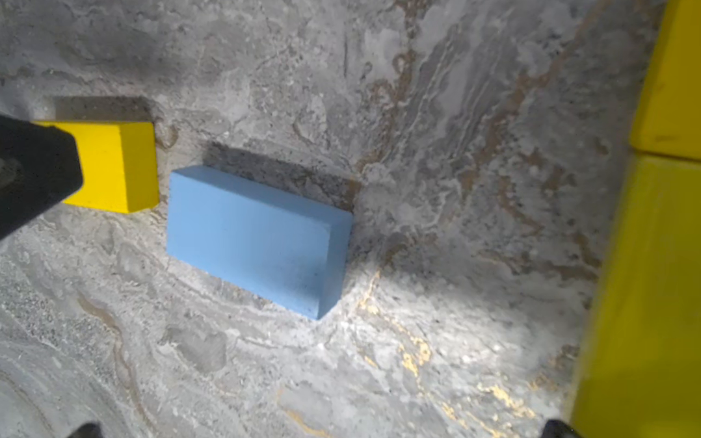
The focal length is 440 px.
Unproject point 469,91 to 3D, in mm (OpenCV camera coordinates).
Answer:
(30, -31, 112)

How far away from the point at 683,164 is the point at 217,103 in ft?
0.41

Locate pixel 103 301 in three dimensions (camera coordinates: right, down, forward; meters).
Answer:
(-0.109, 0.034, 0.188)

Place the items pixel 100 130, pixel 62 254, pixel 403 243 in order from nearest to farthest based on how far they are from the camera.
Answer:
pixel 403 243
pixel 100 130
pixel 62 254

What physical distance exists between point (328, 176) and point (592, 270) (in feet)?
0.24

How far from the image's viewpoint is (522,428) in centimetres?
12.4

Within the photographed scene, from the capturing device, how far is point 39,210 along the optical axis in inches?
4.48

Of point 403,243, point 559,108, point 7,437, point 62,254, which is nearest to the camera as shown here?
point 559,108

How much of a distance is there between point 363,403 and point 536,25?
0.11 m

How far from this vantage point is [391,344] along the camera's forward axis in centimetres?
13.5

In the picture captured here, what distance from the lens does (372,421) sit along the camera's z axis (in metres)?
0.14

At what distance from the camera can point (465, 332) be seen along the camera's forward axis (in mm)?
125

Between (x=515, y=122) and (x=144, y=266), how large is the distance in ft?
0.47

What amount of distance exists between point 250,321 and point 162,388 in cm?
6.1

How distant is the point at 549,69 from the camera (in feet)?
0.34

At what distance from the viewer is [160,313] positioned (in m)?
0.17

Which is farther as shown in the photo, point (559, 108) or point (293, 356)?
point (293, 356)

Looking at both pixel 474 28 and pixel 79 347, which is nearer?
pixel 474 28

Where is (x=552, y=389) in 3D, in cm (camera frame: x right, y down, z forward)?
(5.2, 4.1, 11.9)

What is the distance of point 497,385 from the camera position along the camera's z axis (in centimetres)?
12.5

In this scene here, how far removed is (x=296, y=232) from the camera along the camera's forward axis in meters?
0.12

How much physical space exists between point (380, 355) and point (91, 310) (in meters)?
0.14

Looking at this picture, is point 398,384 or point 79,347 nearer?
point 398,384
